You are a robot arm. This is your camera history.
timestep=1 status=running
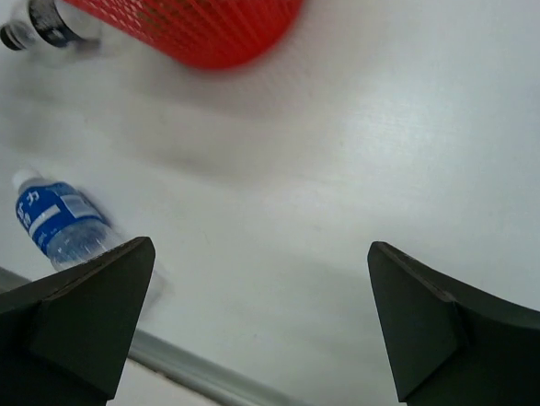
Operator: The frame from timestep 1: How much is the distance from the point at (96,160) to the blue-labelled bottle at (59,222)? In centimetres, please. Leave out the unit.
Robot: 9.3
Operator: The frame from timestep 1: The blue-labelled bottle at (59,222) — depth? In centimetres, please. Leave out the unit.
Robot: 35.3
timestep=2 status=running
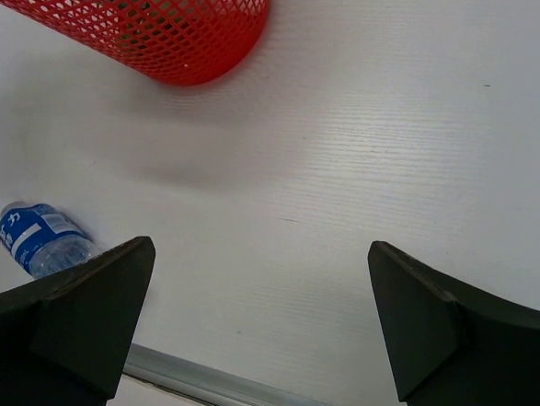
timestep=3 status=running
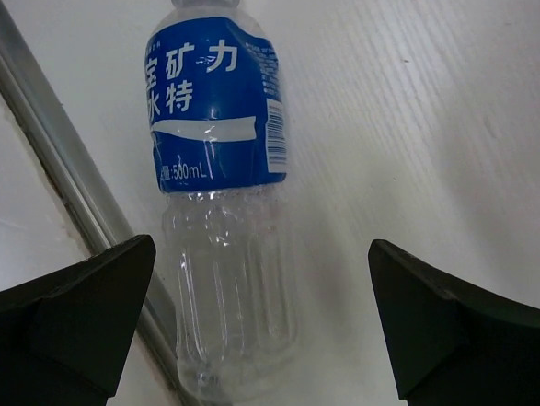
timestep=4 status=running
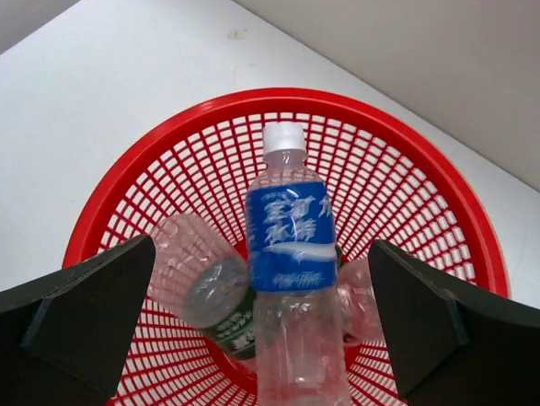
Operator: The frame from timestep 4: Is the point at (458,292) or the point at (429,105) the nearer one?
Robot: point at (458,292)
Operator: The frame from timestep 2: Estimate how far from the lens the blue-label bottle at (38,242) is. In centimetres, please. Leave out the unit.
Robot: 35.9
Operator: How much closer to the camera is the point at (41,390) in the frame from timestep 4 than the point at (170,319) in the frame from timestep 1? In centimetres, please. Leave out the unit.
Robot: 28.9
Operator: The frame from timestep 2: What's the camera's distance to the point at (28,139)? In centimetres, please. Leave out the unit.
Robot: 46.4
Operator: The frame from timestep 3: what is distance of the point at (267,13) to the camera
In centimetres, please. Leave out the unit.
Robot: 19.6
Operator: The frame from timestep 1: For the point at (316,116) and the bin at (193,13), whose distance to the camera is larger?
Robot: point at (316,116)
